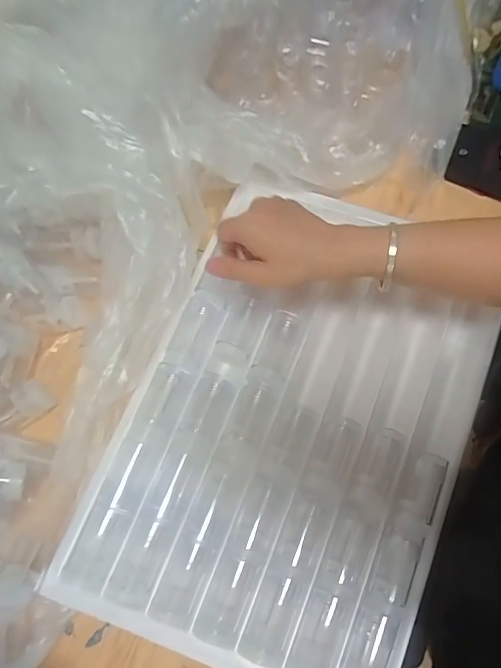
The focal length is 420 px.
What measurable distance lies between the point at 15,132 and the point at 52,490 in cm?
32.2

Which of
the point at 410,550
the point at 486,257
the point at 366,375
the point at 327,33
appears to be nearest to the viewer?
the point at 410,550

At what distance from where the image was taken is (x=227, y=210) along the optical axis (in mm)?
578

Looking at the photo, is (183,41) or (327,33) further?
(327,33)

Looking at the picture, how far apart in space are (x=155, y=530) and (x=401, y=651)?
244 millimetres

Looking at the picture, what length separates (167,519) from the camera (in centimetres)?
37.2

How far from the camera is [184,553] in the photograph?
14.01 inches

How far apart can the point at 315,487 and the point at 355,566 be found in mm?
80

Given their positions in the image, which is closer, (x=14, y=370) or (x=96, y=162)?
(x=96, y=162)

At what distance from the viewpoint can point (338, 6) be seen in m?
0.65

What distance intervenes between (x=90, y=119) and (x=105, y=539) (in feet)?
1.19

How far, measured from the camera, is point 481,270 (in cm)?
36.2

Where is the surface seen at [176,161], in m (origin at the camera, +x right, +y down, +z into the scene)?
(-0.063, -0.150, 0.473)

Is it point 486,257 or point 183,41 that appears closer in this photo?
point 486,257

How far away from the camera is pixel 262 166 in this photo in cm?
53.9

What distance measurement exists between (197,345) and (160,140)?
19.6 cm

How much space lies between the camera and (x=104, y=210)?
0.50m

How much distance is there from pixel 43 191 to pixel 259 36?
0.41 meters

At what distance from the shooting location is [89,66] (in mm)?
455

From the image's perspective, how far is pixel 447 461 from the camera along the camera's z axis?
350 millimetres

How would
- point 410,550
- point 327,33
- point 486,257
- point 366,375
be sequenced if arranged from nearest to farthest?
point 410,550
point 486,257
point 366,375
point 327,33

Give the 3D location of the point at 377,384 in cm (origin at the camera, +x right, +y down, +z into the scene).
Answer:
(13.0, 5.8, 40.2)

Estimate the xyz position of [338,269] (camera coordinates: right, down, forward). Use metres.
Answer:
(0.082, -0.047, 0.382)
